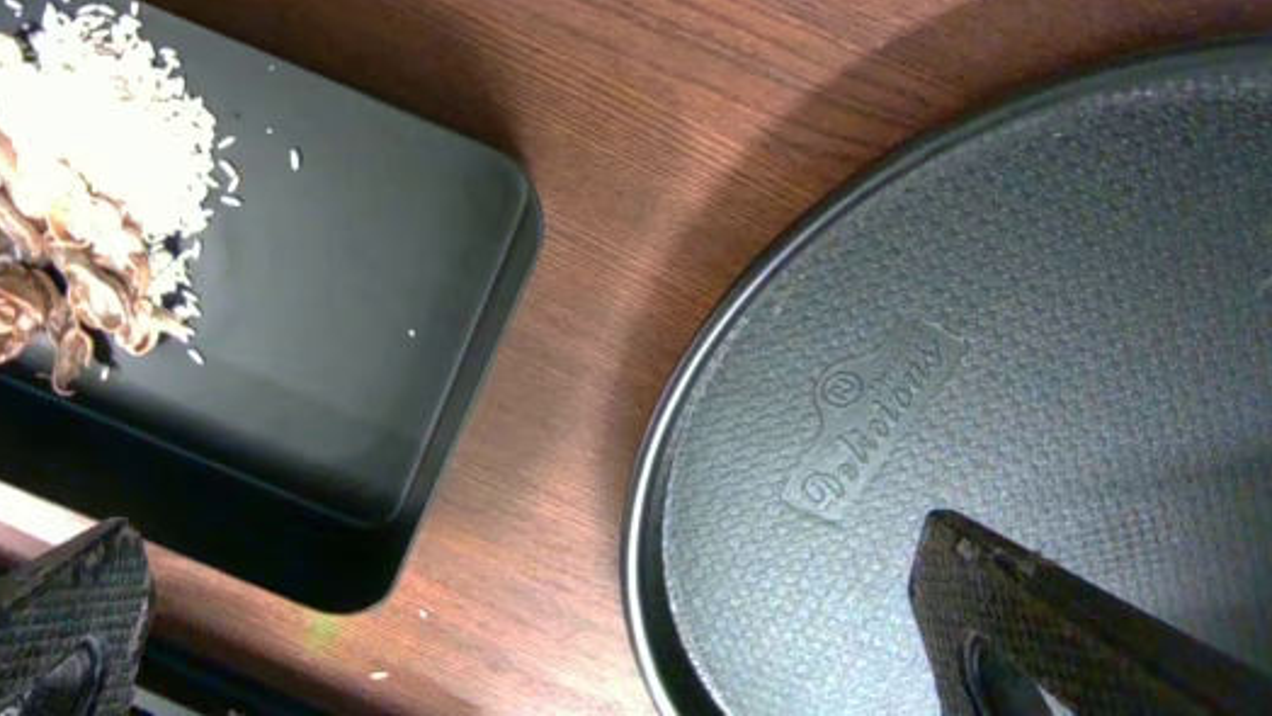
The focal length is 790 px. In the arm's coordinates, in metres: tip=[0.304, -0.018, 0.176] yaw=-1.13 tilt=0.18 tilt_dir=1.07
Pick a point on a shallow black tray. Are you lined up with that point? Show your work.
Shallow black tray: pixel (263, 457)
Where the gripper would land: (594, 215)
Gap right in the picture ≈ -0.131 m
Gap up in the picture ≈ -0.104 m
Picture right, in the arm's axes = (cos(yaw), sin(yaw)) = (cos(-1.13), sin(-1.13)) = (0.427, -0.904)
Picture up, in the arm's axes = (-sin(yaw), cos(yaw)) = (0.904, 0.427)
Move = gap right × picture right + gap up × picture up = -0.131 × (0.427, -0.904) + (-0.104) × (0.904, 0.427) = (-0.150, 0.074) m
Target = tip + move = (0.304, -0.018) + (-0.150, 0.074) = (0.154, 0.056) m
Length of the move = √((-0.150)² + 0.074²) = 0.167 m
Lined up (within 0.02 m)? 0.167 ≥ 0.02, so no
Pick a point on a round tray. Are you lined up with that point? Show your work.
Round tray: pixel (1008, 348)
Where the gripper would land: (594, 215)
Gap right in the picture ≈ 0.142 m
Gap up in the picture ≈ -0.041 m
Picture right, in the arm's axes = (cos(yaw), sin(yaw)) = (cos(-1.13), sin(-1.13)) = (0.427, -0.904)
Picture up, in the arm's axes = (-sin(yaw), cos(yaw)) = (0.904, 0.427)
Move = gap right × picture right + gap up × picture up = 0.142 × (0.427, -0.904) + (-0.041) × (0.904, 0.427) = (0.024, -0.146) m
Target = tip + move = (0.304, -0.018) + (0.024, -0.146) = (0.328, -0.164) m
Length of the move = √(0.024² + (-0.146)²) = 0.148 m
Lined up (within 0.02 m)? 0.148 ≥ 0.02, so no
